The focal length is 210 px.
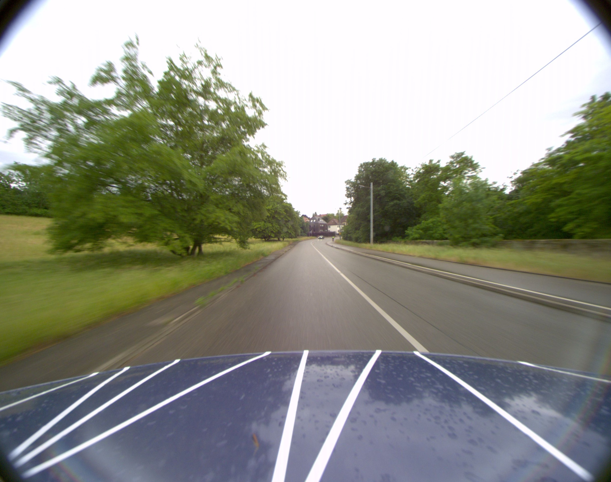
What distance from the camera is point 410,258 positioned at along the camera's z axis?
15.9m

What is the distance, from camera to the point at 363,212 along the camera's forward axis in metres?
33.7

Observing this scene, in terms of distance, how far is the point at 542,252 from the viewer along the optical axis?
11.9 meters

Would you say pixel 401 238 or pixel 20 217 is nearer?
pixel 401 238

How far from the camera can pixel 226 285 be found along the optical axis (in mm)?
7553

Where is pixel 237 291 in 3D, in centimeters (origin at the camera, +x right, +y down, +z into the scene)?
(-232, 162, 724)

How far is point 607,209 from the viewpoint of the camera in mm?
14847

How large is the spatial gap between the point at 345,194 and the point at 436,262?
27680 millimetres

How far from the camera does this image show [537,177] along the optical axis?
21.6 m

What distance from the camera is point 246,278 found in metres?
9.22

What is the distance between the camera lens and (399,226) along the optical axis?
36322 mm

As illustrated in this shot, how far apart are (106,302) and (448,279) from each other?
391 inches

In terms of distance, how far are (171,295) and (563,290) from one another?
426 inches

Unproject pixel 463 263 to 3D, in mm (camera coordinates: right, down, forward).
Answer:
(8121, 1049, 11129)

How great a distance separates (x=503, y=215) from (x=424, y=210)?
10.9 m

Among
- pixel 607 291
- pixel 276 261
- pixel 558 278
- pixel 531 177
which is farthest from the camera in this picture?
pixel 531 177

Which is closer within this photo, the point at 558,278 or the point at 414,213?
the point at 558,278

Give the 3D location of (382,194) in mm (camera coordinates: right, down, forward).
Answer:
(13060, -8438, 36885)

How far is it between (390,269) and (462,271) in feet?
10.0

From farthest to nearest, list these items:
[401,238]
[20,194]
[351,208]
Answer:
[20,194], [351,208], [401,238]

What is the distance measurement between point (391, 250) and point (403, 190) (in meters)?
17.1

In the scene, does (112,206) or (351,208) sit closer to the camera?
(112,206)

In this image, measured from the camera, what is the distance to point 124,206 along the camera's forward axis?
8.34m
